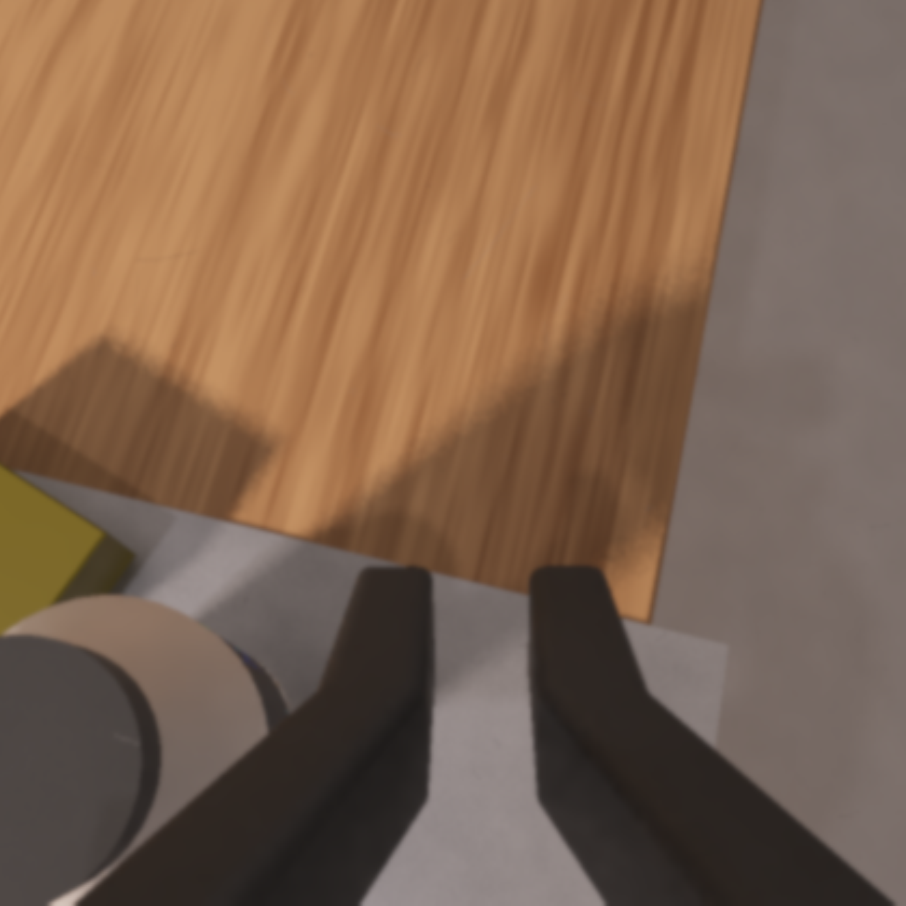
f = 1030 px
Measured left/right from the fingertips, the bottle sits 4.8 cm left.
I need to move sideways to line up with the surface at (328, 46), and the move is 4.7 cm left.
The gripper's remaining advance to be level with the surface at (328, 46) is 23.4 cm.
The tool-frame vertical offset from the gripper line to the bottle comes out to 1.2 cm down.
